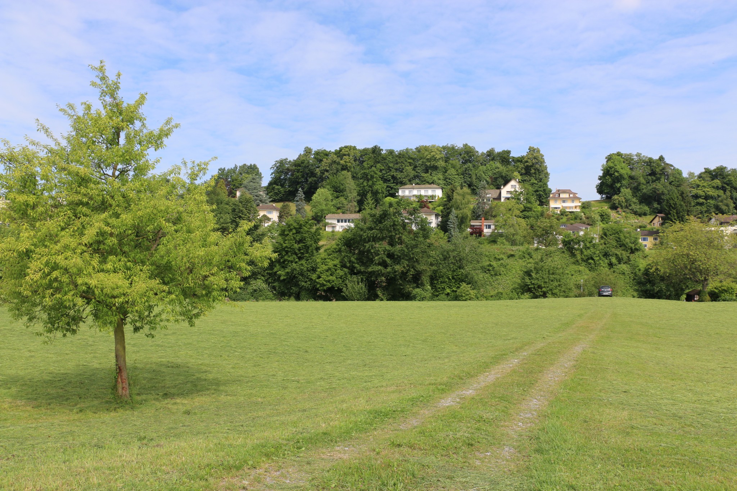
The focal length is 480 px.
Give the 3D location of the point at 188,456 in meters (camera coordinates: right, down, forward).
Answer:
(-2.85, 3.34, 7.57)

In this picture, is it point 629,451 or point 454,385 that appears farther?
point 454,385

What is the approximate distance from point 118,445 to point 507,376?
419 inches

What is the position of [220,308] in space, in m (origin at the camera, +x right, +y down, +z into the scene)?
(-14.08, 5.99, 45.47)

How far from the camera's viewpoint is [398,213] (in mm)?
66625

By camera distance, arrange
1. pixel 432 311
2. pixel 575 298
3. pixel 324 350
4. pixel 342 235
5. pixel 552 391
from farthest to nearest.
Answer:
1. pixel 342 235
2. pixel 575 298
3. pixel 432 311
4. pixel 324 350
5. pixel 552 391

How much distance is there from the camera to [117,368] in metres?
14.3

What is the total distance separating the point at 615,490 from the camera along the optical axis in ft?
21.1

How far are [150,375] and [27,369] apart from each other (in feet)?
15.4

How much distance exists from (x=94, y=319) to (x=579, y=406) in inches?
496

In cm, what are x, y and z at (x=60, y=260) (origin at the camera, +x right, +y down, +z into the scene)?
(-717, 34, 1115)

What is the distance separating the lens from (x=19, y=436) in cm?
989

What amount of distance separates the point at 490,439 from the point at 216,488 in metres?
4.73

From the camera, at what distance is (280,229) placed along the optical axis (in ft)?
231

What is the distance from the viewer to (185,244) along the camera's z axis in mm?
13656

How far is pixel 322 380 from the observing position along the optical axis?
17078 millimetres

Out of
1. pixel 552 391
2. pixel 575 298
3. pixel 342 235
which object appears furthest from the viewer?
pixel 342 235

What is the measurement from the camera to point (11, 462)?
7617 millimetres

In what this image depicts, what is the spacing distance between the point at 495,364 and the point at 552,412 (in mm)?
6663

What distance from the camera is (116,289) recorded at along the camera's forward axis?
38.1 ft

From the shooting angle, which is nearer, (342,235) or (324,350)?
(324,350)

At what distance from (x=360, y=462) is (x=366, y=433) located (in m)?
1.55

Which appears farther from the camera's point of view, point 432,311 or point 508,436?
point 432,311
